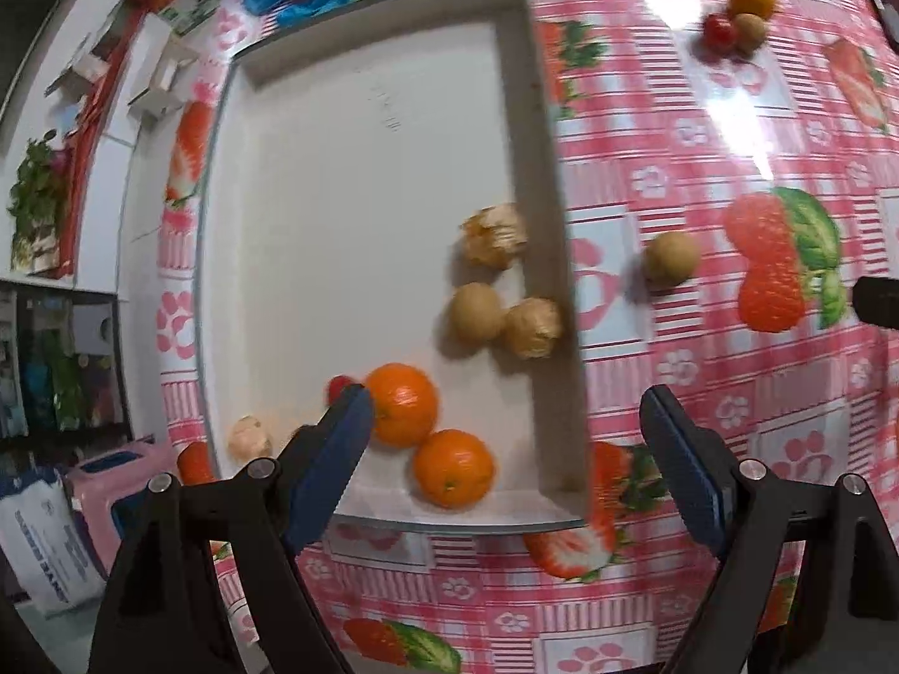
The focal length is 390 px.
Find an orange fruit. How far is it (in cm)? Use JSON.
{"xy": [405, 397], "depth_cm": 16.0}
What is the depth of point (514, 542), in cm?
17.7
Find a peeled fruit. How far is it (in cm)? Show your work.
Pixel: (476, 305)
Edges: (466, 284), (486, 342)
Size in the image = √((486 - 466)² + (342 - 284)²) = 61 px
Real size ≈ 2.7 cm
Depth = focal length × real size / size in the image = 390 × 2.7 / 61 = 17.3 cm
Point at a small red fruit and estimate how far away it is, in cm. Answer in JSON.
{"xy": [719, 31], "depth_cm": 17.3}
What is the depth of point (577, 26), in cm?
20.1
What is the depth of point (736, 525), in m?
0.056
